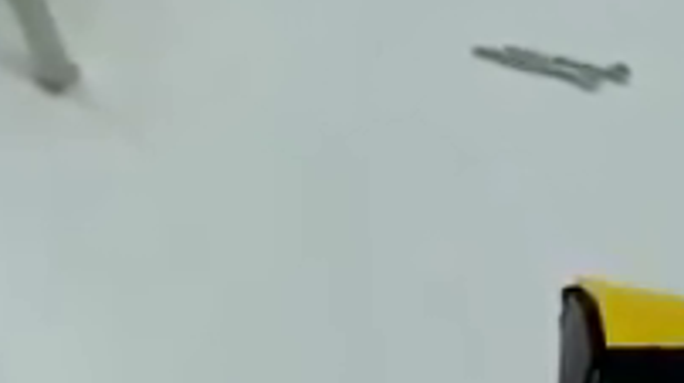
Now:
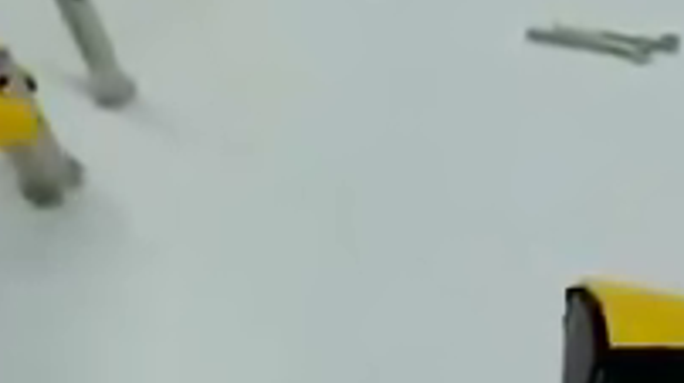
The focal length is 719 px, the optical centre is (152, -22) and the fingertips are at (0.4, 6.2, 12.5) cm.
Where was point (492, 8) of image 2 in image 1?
[448, 22]
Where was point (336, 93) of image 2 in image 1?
[281, 96]
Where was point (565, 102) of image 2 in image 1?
[517, 125]
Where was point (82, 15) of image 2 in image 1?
out of view
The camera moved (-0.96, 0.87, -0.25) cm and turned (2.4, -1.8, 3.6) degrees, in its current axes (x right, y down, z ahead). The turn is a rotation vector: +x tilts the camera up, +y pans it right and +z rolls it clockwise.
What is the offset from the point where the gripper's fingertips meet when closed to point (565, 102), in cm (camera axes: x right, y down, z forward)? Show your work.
Match in image 1: (517, 125)
Lens distortion: too large to triangulate
Depth by eye ≈ 22.0 cm
Right of the camera ≈ 14.4 cm
Down from the camera ≈ 4.4 cm
Offset = (right, down, depth) - fingertips = (14.4, 4.4, 22.0) - (0.4, 6.2, 12.5) = (14.0, -1.8, 9.5) cm
Would the fingertips close on that exact spot? no
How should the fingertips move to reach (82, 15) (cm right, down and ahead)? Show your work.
Match in image 1: out of view, so can't triangulate
Depth by eye ≈ 28.6 cm
Right of the camera = (x - centre x) × depth / focal length = (82 - 152) × 28.6 / 719 = -2.8 cm
Down from the camera = (y - centre y) × depth / focal length = (15 - (-22)) × 28.6 / 719 = 1.5 cm
Offset = (right, down, depth) - fingertips = (-2.8, 1.5, 28.6) - (0.4, 6.2, 12.5) = (-3.2, -4.7, 16.1) cm
Would the fingertips close on that exact spot? no
